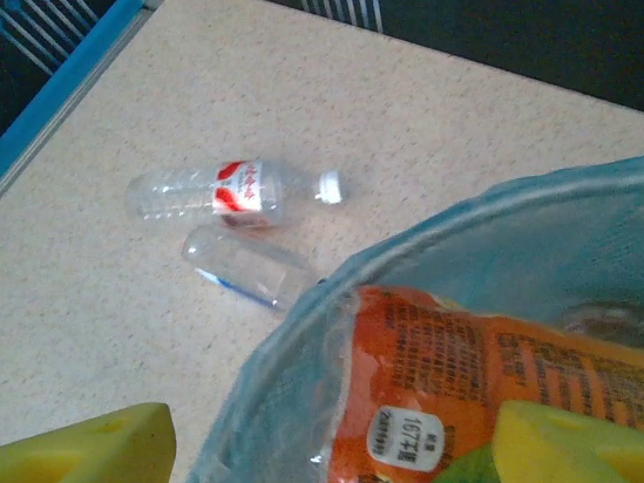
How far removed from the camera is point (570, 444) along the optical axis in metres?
0.069

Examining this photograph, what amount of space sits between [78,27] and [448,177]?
61.4cm

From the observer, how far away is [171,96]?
0.603 metres

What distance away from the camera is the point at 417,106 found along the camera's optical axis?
1.630 ft

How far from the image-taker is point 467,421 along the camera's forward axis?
4.35 inches

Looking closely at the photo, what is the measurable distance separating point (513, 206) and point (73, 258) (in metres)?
0.539

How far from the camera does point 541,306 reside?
194 millimetres

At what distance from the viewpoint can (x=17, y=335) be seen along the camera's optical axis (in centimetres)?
52.2

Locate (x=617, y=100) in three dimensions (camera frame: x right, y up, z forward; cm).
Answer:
(28.1, 13.4, 43.2)

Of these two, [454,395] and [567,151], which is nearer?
[454,395]

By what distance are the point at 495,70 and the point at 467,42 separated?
0.138ft

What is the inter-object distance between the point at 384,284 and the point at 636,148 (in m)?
0.395

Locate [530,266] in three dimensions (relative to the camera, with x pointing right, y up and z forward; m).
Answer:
(0.076, -0.009, 0.165)

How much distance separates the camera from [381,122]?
501mm

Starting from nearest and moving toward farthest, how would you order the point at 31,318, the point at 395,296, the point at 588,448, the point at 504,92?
the point at 588,448 → the point at 395,296 → the point at 504,92 → the point at 31,318

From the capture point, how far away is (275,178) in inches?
17.12

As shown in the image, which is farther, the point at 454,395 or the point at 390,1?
the point at 390,1

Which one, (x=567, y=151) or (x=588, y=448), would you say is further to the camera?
(x=567, y=151)

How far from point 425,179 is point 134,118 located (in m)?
0.391

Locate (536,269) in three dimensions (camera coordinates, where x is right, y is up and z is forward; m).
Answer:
(0.078, -0.010, 0.166)

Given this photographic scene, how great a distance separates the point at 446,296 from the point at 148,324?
0.393 metres

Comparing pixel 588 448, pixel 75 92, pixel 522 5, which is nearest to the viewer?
pixel 588 448

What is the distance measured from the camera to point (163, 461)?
0.288 ft
